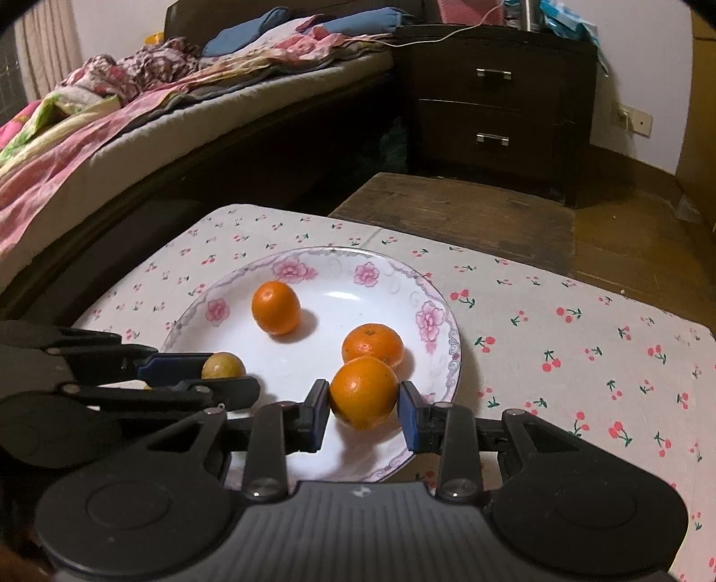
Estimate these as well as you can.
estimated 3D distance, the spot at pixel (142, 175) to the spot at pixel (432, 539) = 453 mm
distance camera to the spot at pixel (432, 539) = 43 mm
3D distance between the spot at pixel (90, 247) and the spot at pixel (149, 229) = 88 mm
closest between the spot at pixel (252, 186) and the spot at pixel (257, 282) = the spot at pixel (257, 282)
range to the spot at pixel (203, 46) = 996 mm
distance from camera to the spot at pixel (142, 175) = 326 mm
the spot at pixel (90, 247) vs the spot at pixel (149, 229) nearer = the spot at pixel (90, 247)
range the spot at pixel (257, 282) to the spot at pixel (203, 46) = 1506 mm
